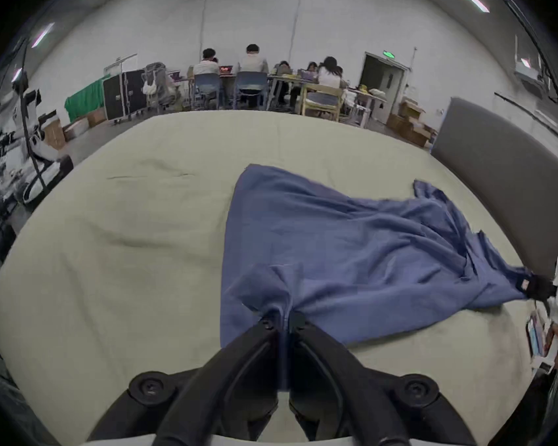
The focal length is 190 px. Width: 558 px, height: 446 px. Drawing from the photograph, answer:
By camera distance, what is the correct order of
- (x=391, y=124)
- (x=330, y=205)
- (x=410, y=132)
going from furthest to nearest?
(x=391, y=124) → (x=410, y=132) → (x=330, y=205)

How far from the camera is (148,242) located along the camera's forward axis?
0.851ft

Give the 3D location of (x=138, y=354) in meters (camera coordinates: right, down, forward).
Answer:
(-0.170, 0.153, 0.143)

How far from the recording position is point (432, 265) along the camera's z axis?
0.23 metres

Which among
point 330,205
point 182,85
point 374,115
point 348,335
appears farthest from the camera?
point 374,115

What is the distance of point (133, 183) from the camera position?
0.37 m

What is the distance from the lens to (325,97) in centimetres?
220.1

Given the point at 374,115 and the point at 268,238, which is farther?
the point at 374,115

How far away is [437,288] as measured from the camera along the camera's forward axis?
18.1cm

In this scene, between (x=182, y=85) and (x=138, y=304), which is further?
(x=182, y=85)

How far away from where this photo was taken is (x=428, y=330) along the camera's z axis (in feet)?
0.56

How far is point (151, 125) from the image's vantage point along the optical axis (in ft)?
2.60

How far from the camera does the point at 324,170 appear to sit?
0.48 metres

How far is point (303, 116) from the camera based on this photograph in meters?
1.00

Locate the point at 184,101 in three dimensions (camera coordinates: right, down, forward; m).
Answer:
(-1.974, -2.562, 3.059)

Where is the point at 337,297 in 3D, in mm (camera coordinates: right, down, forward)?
(58, 73, 170)

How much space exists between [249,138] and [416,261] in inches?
23.72

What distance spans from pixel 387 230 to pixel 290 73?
4302mm

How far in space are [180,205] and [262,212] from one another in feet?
0.54

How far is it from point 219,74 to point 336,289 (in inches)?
136.45

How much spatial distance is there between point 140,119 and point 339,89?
4250mm

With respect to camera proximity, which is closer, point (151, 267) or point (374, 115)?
point (151, 267)

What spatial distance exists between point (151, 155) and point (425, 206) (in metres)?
0.79
